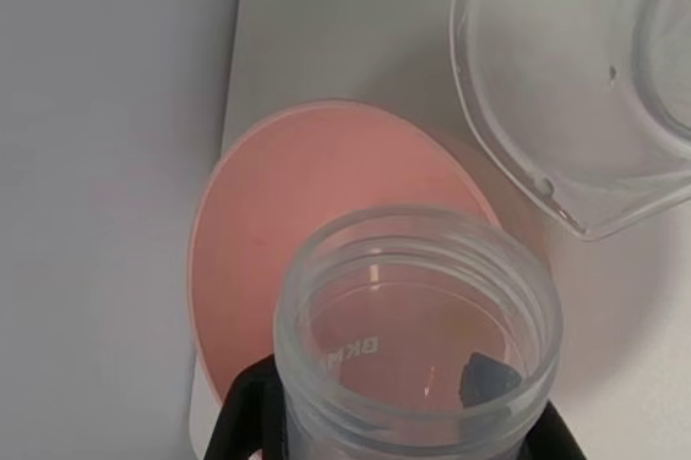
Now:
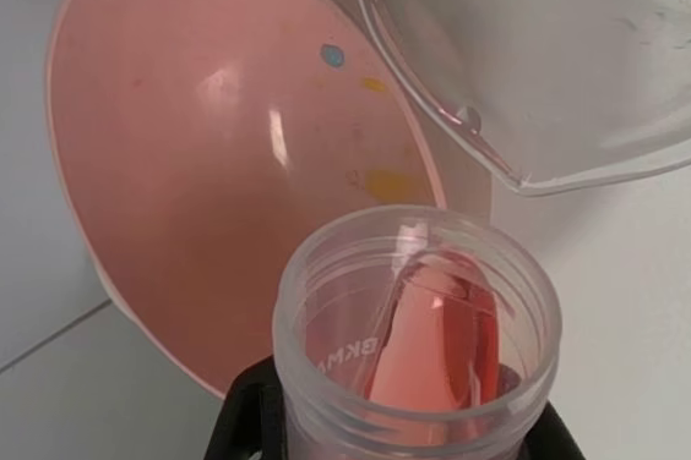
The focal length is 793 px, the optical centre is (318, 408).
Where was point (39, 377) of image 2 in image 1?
out of view
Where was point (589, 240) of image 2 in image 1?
[642, 365]
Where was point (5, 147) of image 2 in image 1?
[135, 311]
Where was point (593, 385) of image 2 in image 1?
out of view
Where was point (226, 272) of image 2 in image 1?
hidden
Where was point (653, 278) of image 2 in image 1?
out of view
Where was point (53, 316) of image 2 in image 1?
out of view
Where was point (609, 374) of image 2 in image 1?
out of view
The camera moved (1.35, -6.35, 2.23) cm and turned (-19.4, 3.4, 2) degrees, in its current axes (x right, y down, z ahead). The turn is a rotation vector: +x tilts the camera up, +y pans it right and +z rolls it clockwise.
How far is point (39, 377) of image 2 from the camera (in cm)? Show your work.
Same point in image 1: out of view, so can't triangulate
Estimated depth: about 45.2 cm
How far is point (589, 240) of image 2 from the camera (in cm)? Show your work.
Same point in image 1: (642, 365)
Lens distortion: small
Corrected for the turn = (642, 365) rotated by (19.4, -3.4, -2) degrees = (605, 72)
Disparity in y = 72 - 240 = -168 px
Pixels from centre = 72 - 408 = -336 px
Depth = (focal length * move down - pixels from centre * move ahead) / disparity = (793 * (-6.35) - (-336) * 2.23) / (-168) = (-5035.55 - (-749.28)) / (-168) = -4286.27 / (-168) = 25.5 cm
